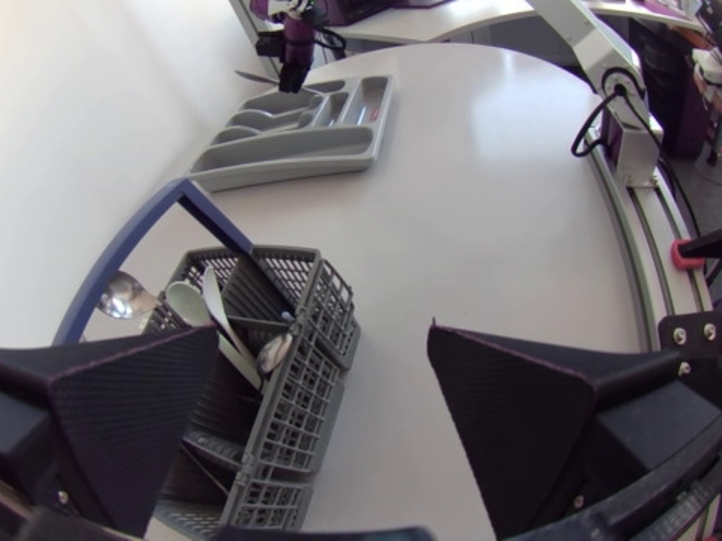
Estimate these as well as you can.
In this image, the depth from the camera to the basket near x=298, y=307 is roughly 22.1 centimeters.
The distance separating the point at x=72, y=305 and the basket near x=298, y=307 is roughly 14.2 centimeters.
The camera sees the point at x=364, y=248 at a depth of 39.4 centimeters.
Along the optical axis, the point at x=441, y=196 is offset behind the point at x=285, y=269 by 12.6 centimeters.
